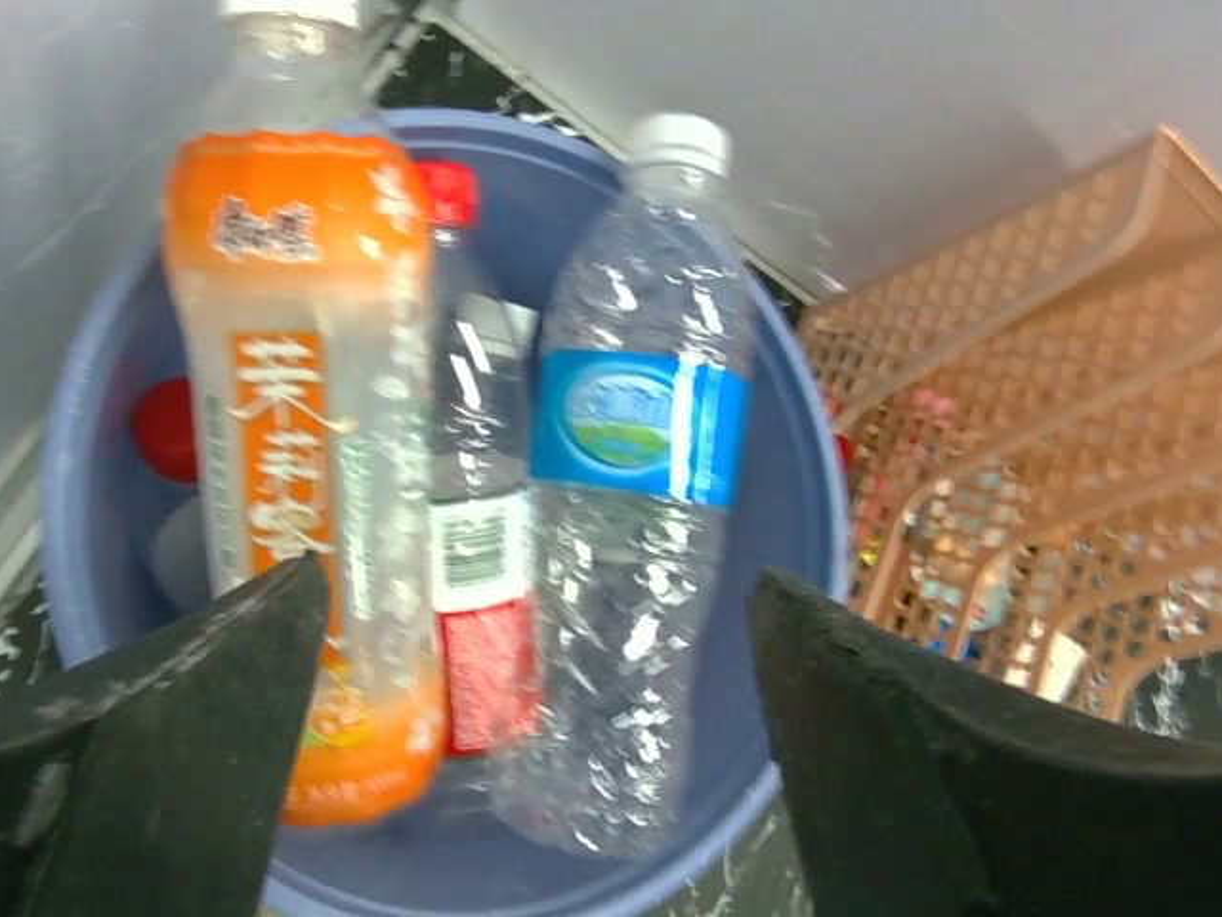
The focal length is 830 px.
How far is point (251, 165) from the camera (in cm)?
17.7
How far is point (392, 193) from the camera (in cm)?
18.9
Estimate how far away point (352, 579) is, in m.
0.201
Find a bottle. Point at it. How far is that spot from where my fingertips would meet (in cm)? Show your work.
Where the fingertips would meet: pixel (531, 570), depth: about 14.9 cm
Bottle: pixel (296, 224), depth: about 17.7 cm
Forward = object depth - fingertip depth = 17.7 - 14.9 = 2.8 cm
Right of the fingertips: about -5.1 cm
Down from the fingertips: about -7.1 cm
Distance = sqrt(forward^2 + right^2 + down^2) = sqrt(2.8^2 + (-5.1)^2 + (-7.1)^2) = 9.2 cm
